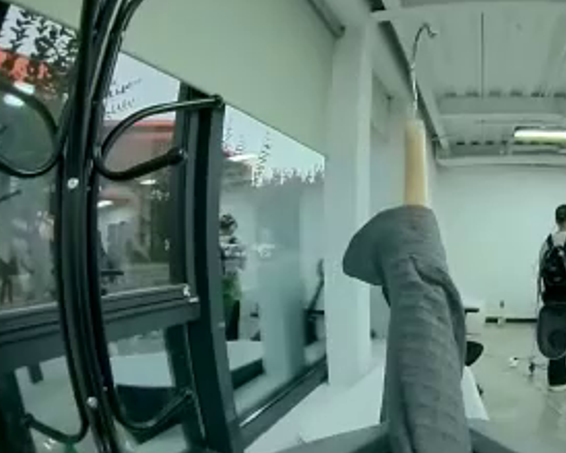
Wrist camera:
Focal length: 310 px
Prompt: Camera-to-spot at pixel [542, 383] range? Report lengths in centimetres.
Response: 172 centimetres or so.

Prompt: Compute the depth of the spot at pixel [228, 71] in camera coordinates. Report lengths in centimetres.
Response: Estimated at 112 centimetres.

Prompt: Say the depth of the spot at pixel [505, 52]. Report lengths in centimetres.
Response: 193 centimetres.

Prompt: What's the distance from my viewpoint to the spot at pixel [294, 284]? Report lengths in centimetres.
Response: Its depth is about 166 centimetres.

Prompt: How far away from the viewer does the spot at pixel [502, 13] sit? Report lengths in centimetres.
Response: Looks like 155 centimetres.

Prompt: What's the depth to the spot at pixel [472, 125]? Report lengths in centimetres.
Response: Looks like 325 centimetres.

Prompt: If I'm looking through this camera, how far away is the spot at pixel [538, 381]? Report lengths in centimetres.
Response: Close to 177 centimetres.

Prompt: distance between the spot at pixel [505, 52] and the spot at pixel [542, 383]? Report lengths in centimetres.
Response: They're about 285 centimetres apart.

